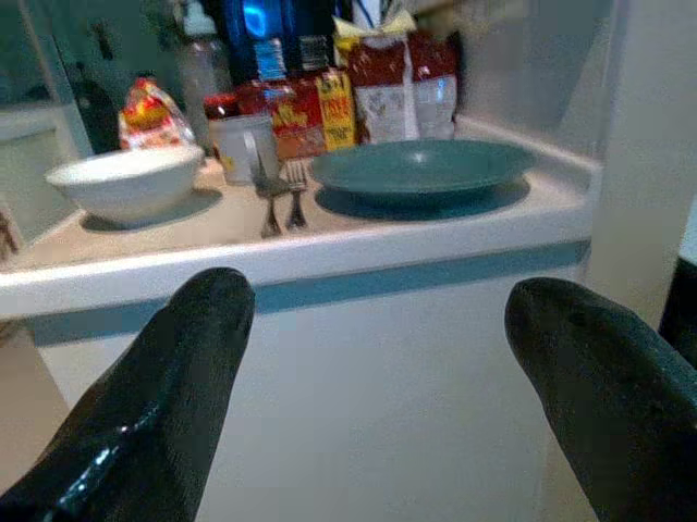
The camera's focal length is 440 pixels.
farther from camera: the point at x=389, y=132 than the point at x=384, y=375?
Yes.
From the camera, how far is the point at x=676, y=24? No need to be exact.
About 34 centimeters.
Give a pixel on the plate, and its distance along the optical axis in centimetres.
x=420, y=166, 54 centimeters
